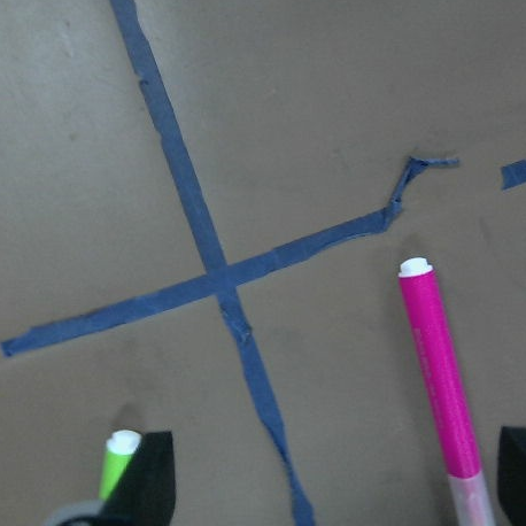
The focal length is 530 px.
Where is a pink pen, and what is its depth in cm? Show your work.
Location: (425, 310)
Edge pixels: (429, 397), (463, 389)
Apparent size = sqrt((463 - 429)^2 + (397 - 389)^2) = 35 px
Physical size ≈ 1.6 cm
Depth = focal length * physical size / apparent size = 530 * 1.6 / 35 = 24.2 cm
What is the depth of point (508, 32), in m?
0.240
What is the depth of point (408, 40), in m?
0.238
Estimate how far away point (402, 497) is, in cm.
24.3
